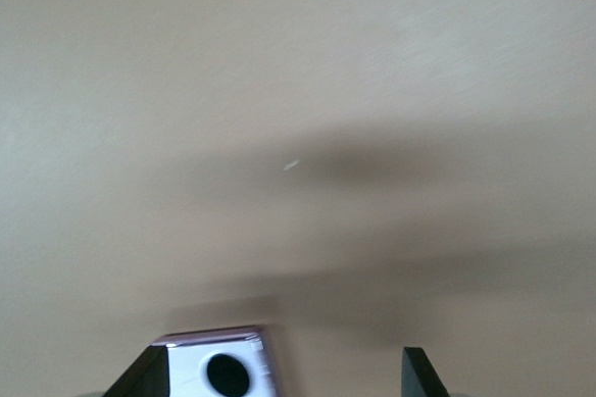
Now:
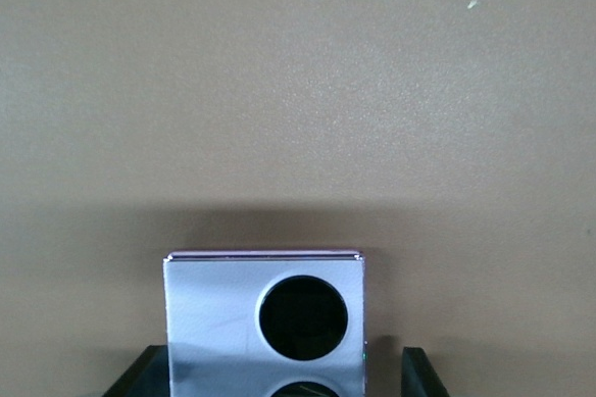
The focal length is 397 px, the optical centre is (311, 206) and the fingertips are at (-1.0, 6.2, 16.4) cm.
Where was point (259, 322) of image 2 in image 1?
[207, 379]
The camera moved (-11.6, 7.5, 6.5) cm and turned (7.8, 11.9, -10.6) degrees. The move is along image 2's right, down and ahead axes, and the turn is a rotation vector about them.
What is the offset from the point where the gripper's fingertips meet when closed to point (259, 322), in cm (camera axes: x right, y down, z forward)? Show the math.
Match in image 1: (207, 379)
Lens distortion: small
With the camera's turn undone = (207, 379) rotated by (-7.8, -11.9, 10.6) degrees = (59, 433)
Shift in x = 59 - 259 = -200 px
Pixels from centre = 59 - 311 = -252 px
Depth = (focal length * move right - pixels from centre * move ahead) / shift = (397 * (-11.6) - (-252) * 6.5) / (-200) = (-4605.2 - (-1638)) / (-200) = -2967.2 / (-200) = 14.8 cm
Right of the camera = (x - centre x) * depth / focal length = (259 - 311) * 14.8 / 397 = -1.9 cm
Down from the camera = (y - centre y) * depth / focal length = (322 - 206) * 14.8 / 397 = 4.3 cm
Offset = (right, down, depth) - fingertips = (-1.9, 4.3, 14.8) - (-1.0, 6.2, 16.4) = (-0.9, -1.9, -1.6) cm
Between the fingers? no
